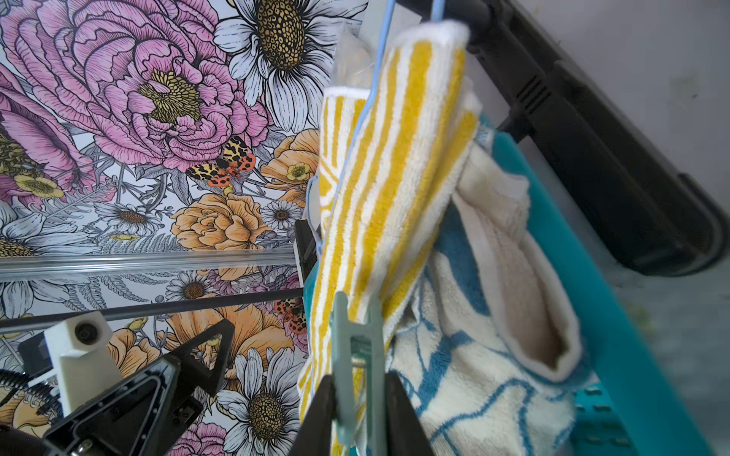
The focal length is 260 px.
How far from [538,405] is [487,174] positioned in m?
0.112

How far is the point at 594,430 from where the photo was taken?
0.170 metres

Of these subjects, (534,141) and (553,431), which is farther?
(534,141)

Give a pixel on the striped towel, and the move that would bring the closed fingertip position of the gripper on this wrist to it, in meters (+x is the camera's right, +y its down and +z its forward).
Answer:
(394, 178), offset (0.016, -0.077, 0.025)

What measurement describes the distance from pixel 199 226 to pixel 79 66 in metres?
0.393

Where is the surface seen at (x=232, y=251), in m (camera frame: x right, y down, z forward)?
(-0.419, 0.042, 0.850)

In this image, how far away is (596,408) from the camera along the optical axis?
168 millimetres

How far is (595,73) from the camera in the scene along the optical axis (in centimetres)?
16.7

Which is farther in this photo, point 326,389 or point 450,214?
point 450,214

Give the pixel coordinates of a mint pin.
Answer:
(356, 347)

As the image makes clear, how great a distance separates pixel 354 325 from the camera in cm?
10.8

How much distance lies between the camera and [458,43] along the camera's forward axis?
0.093 meters

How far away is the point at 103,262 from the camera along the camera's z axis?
27.48 inches

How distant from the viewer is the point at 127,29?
1.231ft

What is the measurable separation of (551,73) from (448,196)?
0.376 feet

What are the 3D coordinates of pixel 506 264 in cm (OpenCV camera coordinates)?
(5.6, 0.9, 9.6)

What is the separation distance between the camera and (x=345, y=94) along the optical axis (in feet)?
0.542

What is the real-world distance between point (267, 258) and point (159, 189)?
14.69 inches

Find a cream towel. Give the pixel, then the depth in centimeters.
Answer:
(473,355), 15.6 centimeters

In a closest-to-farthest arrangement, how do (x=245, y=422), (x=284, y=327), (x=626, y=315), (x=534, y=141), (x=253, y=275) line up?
(x=626, y=315)
(x=534, y=141)
(x=245, y=422)
(x=284, y=327)
(x=253, y=275)
